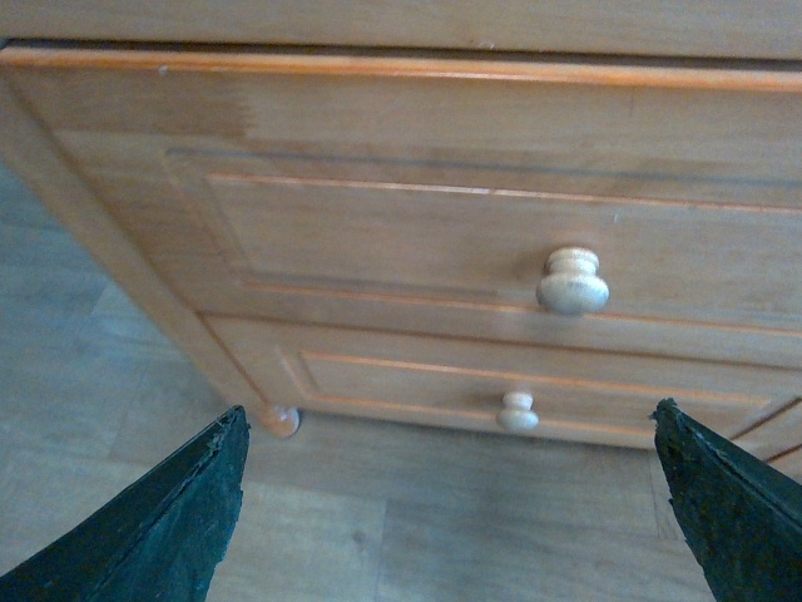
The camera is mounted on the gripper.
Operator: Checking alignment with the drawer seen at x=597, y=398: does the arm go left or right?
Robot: right
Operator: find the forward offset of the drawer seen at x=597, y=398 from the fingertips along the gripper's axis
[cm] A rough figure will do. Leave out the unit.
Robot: 15
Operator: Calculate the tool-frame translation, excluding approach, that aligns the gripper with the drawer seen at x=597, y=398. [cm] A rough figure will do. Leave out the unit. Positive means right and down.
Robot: (11, 13)
